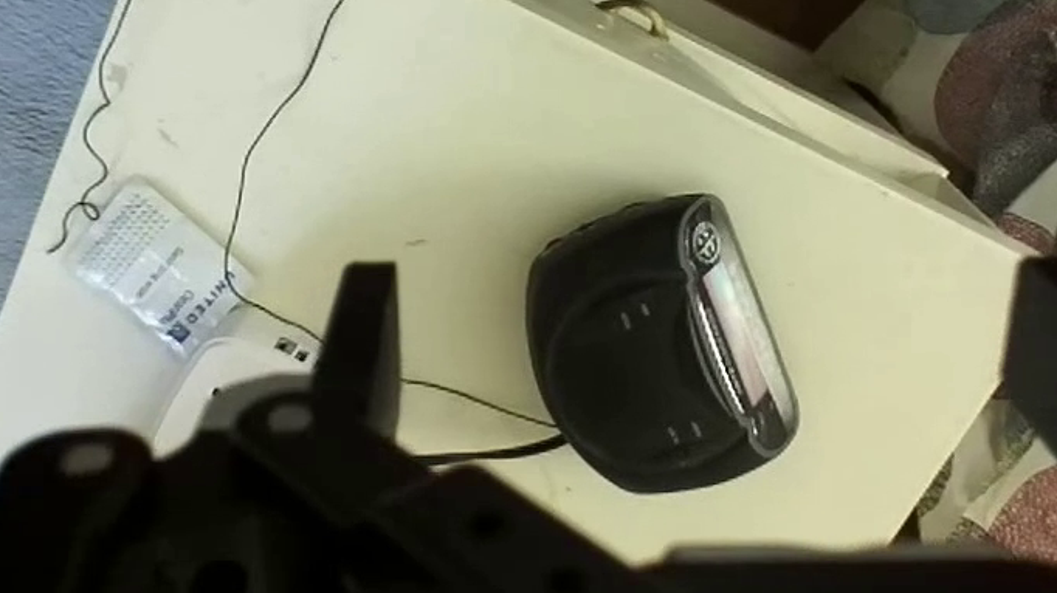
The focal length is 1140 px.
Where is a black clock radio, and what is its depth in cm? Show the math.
Pixel: (665, 386)
Edge pixels: (602, 218), (702, 485)
Apparent span = sqrt((702 - 602)^2 + (485 - 218)^2) = 285 px
Actual span: about 13.4 cm
Depth = focal length * actual span / apparent span = 1140 * 13.4 / 285 = 53.6 cm
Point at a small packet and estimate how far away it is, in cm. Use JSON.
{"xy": [141, 257], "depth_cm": 56.2}
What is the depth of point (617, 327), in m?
0.499
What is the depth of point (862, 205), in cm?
52.7
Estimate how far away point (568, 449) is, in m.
0.573
